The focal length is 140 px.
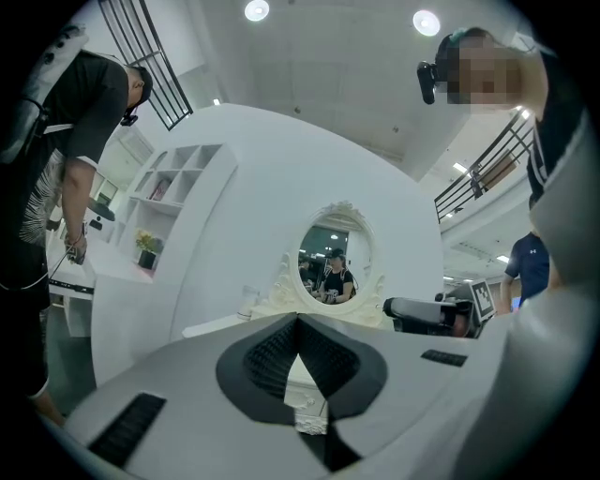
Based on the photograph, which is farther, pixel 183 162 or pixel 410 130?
pixel 410 130

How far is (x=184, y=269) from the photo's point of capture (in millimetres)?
841

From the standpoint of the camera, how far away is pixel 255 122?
5.129ft

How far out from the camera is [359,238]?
92.3 centimetres

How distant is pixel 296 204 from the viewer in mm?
1039

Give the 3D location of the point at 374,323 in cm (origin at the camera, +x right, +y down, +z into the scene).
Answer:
(42.2, 47.8, 67.6)

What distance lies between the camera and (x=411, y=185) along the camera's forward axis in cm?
112.0

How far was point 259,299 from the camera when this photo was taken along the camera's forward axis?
0.767 m

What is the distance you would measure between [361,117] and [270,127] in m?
4.179

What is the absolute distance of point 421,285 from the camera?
0.787 m

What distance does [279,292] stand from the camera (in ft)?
2.467

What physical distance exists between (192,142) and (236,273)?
6.731 ft

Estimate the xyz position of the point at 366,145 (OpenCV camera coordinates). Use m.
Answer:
(2.464, -3.505, 4.419)

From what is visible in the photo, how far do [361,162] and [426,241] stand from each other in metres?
0.918

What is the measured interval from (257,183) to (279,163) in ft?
0.981

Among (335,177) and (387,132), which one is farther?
(387,132)

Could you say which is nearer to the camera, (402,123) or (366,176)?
(366,176)
